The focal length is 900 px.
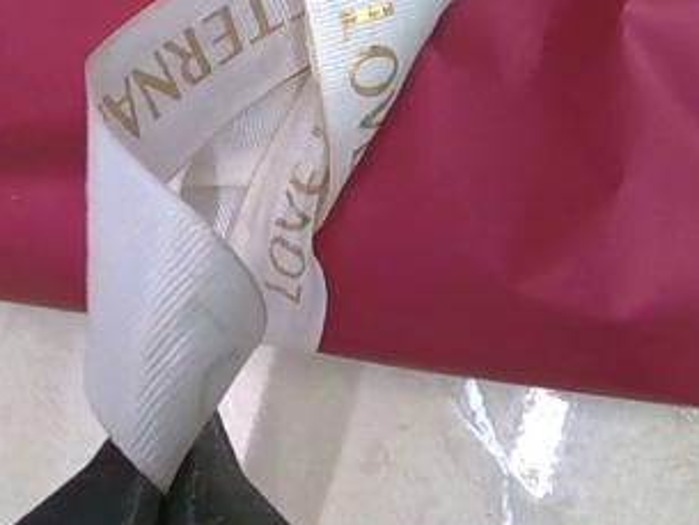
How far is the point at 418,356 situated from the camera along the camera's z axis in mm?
210

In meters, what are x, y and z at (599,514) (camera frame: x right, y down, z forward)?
(0.068, 0.069, 0.256)

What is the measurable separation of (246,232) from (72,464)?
0.119m

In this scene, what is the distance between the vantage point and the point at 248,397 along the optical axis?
0.833 feet

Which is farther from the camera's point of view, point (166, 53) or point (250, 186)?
point (250, 186)

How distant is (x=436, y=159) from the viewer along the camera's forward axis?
0.181 meters

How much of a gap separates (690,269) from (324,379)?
102mm

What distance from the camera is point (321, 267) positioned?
18.8 cm

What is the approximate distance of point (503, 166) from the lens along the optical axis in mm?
185

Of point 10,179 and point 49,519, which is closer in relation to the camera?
point 49,519

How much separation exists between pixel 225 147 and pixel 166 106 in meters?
0.022

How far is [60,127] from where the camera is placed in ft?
0.569

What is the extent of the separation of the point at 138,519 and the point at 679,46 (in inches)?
5.88

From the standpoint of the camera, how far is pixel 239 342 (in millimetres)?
107

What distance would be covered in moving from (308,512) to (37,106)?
5.61 inches

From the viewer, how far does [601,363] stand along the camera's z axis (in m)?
0.204

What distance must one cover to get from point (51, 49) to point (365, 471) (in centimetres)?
14.7

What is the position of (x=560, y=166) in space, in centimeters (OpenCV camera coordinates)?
(4.2, -1.9, 18.7)

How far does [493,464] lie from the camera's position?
25.5 centimetres

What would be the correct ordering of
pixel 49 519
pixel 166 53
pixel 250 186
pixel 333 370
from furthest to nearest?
1. pixel 333 370
2. pixel 250 186
3. pixel 166 53
4. pixel 49 519

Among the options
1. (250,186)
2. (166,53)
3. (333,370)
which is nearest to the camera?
(166,53)

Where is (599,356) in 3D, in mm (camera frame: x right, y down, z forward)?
(54, 21, 203)

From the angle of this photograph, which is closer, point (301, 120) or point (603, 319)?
point (301, 120)
